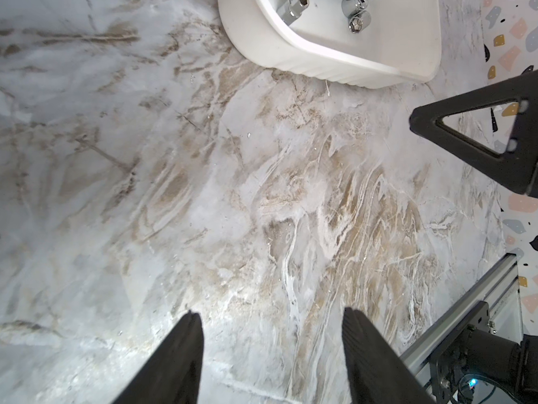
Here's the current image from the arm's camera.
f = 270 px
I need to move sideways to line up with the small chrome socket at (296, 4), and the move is 1.8 centimetres to the right.
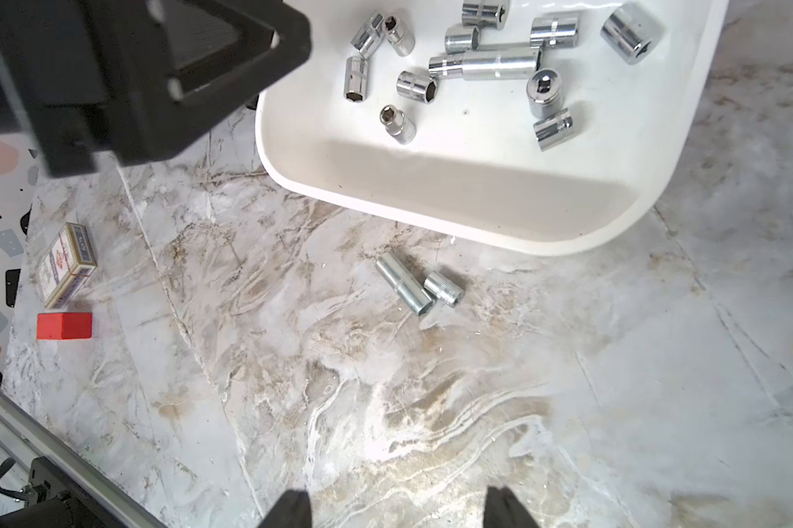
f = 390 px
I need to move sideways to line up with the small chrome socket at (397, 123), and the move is 0.3 centimetres to the left.
